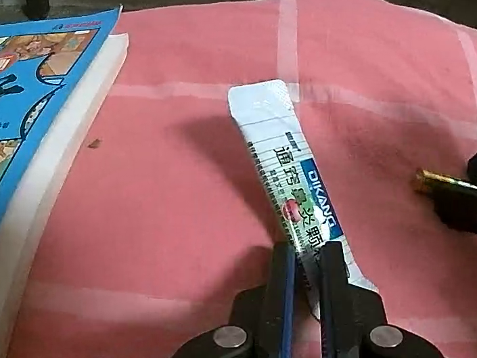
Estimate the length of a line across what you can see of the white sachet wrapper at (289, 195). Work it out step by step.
Physical size ≈ 1.7 cm
Edges: (272, 204), (322, 181)
Size in pixels = sqrt((322 - 272)^2 + (204 - 181)^2) = 55 px
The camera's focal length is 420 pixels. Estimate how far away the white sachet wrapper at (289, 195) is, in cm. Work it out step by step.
Distance from the camera = focal length * physical size / size in pixels = 420 * 1.7 / 55 = 13.0 cm
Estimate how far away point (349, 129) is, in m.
0.167
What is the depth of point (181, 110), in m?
0.162
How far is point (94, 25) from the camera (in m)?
0.168
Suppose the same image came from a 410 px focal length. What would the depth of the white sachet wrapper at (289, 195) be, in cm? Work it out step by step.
Distance from the camera = focal length * physical size / size in pixels = 410 * 1.7 / 55 = 12.7 cm
